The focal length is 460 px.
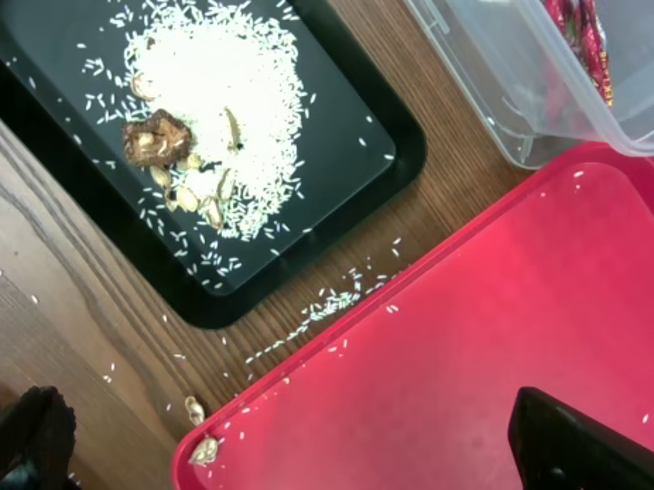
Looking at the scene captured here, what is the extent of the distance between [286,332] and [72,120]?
0.679ft

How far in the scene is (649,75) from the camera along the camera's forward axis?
0.998 feet

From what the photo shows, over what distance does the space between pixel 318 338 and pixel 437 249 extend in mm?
104

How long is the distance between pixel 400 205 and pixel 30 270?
0.268m

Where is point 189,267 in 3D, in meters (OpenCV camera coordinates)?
(-0.097, 0.016, 0.319)

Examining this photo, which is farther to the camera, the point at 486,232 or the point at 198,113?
the point at 486,232

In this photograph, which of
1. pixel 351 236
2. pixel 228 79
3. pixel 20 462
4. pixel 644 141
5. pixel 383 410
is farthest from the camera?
pixel 383 410

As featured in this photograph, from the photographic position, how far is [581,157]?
1.035 ft

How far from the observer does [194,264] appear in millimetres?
319

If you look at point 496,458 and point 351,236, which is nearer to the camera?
point 351,236

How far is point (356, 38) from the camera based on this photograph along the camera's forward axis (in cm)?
29.6

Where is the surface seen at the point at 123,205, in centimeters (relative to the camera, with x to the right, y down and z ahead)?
(-14.0, -2.7, 30.5)

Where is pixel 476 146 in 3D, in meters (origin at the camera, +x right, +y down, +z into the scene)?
(0.100, -0.066, 0.315)

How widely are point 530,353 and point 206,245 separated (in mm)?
247

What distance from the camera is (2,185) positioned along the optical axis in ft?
0.988

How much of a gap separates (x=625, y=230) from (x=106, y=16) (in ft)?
1.230

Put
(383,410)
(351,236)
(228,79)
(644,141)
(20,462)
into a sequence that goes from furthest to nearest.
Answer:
(383,410)
(351,236)
(228,79)
(644,141)
(20,462)

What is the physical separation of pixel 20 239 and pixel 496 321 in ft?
1.135

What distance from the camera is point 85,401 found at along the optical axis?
0.338m

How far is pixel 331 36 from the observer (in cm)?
29.3

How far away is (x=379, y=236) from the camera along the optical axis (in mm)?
324

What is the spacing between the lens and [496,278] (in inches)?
13.08

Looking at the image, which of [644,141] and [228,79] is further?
[228,79]
